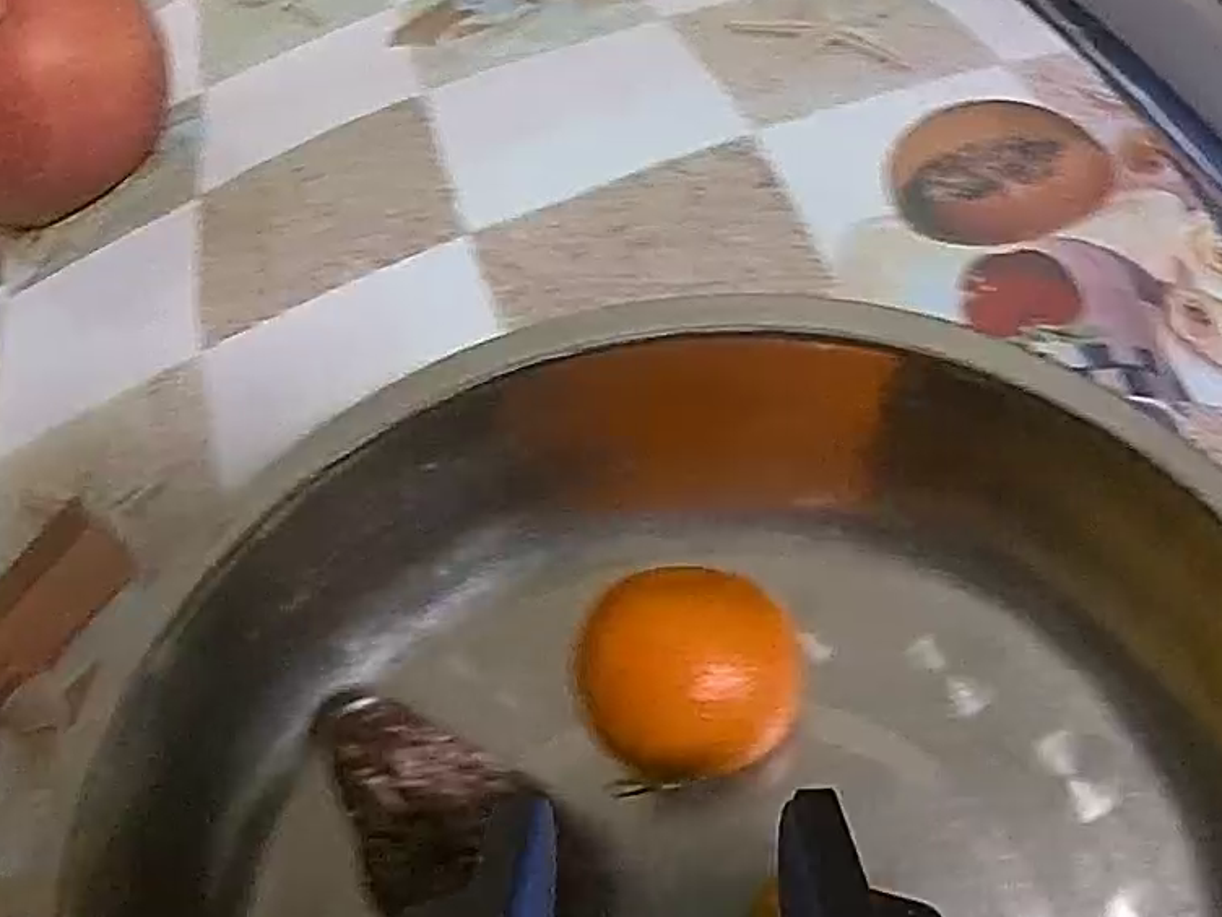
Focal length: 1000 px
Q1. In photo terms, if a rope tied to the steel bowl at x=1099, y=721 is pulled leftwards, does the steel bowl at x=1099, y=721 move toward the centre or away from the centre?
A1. toward the centre

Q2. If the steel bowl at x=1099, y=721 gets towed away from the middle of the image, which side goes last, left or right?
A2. left

